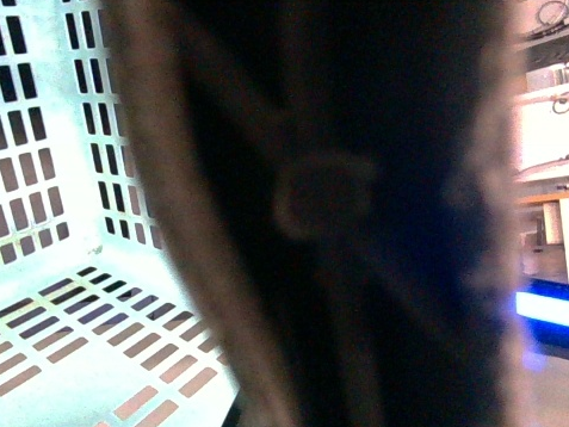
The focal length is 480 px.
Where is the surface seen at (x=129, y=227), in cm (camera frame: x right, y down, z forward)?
(-10.6, 0.9, 31.9)

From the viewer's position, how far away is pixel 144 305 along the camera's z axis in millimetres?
290

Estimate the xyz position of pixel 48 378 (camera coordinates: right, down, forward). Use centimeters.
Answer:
(-12.7, 8.9, 24.4)

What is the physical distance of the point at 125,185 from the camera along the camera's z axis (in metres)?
0.307

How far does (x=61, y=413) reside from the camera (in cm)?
22.6

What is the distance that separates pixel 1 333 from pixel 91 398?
8.1 cm

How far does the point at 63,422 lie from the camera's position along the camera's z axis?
0.222 metres

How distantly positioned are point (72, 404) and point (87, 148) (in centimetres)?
16.2

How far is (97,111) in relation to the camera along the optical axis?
0.958 ft

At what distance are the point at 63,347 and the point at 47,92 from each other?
0.158m

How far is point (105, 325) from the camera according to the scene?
0.910ft

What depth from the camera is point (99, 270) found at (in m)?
0.319

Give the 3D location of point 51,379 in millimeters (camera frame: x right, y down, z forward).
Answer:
(-125, 89, 243)

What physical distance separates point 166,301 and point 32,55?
0.171 meters

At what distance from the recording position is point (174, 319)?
0.281 m

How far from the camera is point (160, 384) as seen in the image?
0.241 meters
